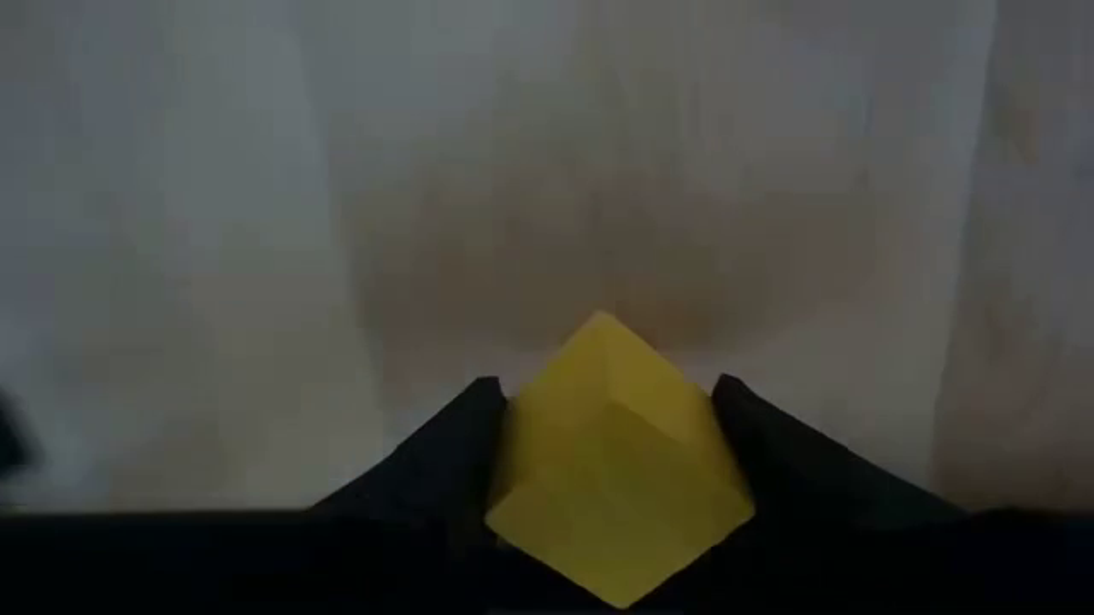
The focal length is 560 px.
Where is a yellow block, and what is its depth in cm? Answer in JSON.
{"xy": [616, 448], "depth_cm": 7.9}
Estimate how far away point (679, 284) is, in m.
0.12
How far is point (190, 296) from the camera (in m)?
0.13
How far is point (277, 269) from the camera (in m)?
0.12
